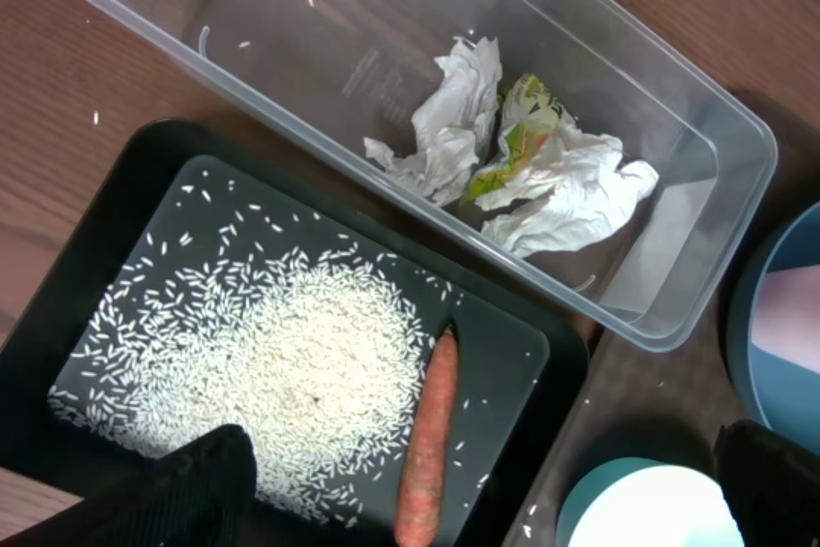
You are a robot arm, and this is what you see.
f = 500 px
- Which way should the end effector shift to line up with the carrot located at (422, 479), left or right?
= left
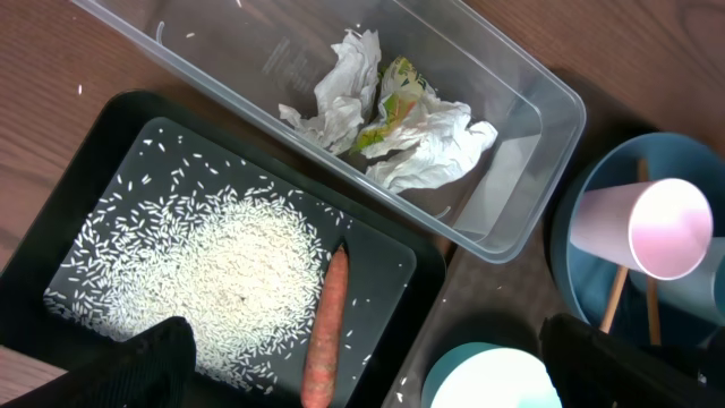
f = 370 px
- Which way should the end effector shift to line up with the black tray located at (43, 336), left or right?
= left
